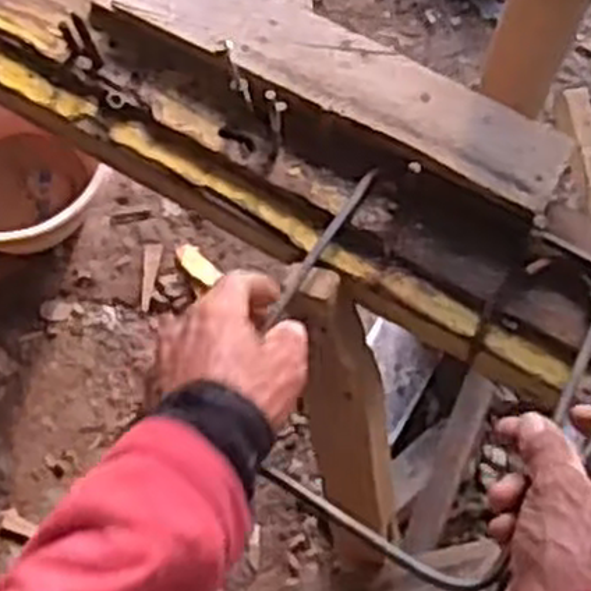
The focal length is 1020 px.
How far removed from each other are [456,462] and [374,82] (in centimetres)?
56.9

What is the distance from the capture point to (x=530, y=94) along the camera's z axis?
2.478 ft

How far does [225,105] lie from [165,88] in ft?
0.153

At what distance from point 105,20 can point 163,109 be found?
0.083m

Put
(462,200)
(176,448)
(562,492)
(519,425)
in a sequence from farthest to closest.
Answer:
(462,200) > (519,425) > (562,492) > (176,448)

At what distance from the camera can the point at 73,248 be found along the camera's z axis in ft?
5.080

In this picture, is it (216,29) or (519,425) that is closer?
(519,425)

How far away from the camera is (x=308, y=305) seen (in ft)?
2.143

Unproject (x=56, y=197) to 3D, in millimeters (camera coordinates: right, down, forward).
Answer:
(-362, -150, 1551)

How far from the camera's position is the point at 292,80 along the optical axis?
66.2cm

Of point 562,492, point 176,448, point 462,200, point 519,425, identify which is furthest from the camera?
point 462,200

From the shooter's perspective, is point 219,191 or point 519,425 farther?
point 219,191

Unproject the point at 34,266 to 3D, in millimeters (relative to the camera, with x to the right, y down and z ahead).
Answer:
(-387, -45, 1537)

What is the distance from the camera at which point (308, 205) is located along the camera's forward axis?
2.156 ft

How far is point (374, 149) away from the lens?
648mm

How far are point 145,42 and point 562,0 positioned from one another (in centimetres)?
29.0

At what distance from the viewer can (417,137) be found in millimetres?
644

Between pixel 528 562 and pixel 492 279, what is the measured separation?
18.4 cm

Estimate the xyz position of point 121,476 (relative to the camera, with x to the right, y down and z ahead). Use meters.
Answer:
(-0.071, 0.073, 0.439)

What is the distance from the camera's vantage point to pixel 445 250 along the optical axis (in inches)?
25.17

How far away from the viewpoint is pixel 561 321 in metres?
0.626

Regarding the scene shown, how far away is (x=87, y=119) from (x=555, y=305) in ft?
1.090
